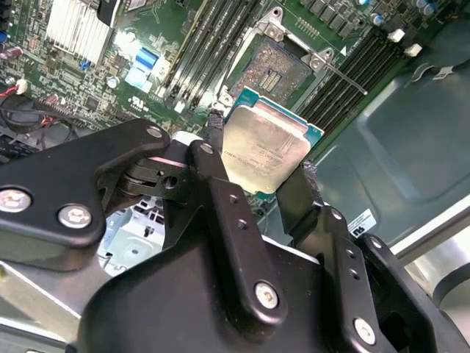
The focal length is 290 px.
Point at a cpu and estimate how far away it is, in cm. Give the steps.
Pixel: (264, 151)
Opposite edges: (224, 125), (296, 167)
Span in pixels = √((296 − 224)² + (167 − 125)²) = 83 px
Actual span ≈ 4.2 cm
Depth = focal length × actual span / span in pixels = 290 × 4.2 / 83 = 14.7 cm
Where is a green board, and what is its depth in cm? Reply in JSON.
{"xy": [158, 33], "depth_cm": 24.5}
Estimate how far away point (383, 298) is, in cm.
9.8
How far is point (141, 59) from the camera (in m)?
0.25
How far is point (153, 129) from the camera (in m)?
0.10
